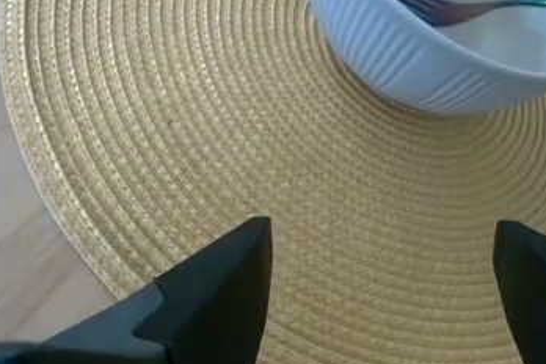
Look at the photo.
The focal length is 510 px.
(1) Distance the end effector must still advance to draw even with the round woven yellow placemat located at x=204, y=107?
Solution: approximately 10.9 cm
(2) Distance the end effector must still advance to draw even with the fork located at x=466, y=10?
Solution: approximately 19.8 cm
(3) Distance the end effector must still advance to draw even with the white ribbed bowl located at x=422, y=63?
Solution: approximately 9.6 cm
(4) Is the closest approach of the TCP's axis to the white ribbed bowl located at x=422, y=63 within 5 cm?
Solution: yes
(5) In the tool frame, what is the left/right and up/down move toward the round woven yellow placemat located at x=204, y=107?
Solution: 7.0 cm to the left / 0.4 cm up
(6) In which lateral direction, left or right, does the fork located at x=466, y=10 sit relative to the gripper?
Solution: right
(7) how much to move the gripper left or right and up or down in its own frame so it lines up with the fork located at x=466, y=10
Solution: 5.6 cm to the right / 3.7 cm up
